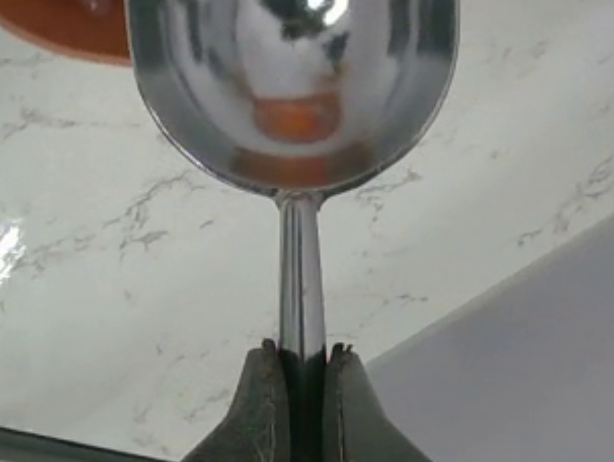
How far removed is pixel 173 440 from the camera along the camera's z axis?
1.447ft

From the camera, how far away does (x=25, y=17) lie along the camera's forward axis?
0.559 feet

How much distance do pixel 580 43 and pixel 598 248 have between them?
0.140 meters

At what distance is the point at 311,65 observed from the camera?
0.420 ft

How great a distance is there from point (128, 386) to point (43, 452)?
0.105m

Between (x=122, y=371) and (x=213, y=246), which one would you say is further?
(x=122, y=371)

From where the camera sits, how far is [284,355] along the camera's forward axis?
13.6 cm

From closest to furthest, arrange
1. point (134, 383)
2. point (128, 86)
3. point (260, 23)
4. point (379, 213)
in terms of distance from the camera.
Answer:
point (260, 23), point (128, 86), point (379, 213), point (134, 383)

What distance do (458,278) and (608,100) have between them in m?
0.107

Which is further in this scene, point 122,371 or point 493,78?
point 122,371

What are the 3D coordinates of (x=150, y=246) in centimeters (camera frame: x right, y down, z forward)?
(-5.9, 0.6, 30.2)

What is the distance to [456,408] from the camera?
42.5cm

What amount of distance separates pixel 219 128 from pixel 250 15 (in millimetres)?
20

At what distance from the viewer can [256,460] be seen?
0.295ft

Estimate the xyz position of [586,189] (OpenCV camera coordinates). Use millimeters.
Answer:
(109, -16, 308)

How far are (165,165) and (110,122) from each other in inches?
1.01

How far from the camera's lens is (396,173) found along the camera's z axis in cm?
28.6

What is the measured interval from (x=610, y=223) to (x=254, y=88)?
0.826 feet

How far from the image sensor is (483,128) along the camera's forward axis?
0.274 meters

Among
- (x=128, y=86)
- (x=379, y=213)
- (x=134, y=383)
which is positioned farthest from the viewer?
(x=134, y=383)

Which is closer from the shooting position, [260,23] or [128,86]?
[260,23]

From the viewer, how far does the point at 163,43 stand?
0.426 ft

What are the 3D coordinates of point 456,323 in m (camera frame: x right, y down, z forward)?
(0.079, 0.049, 0.416)
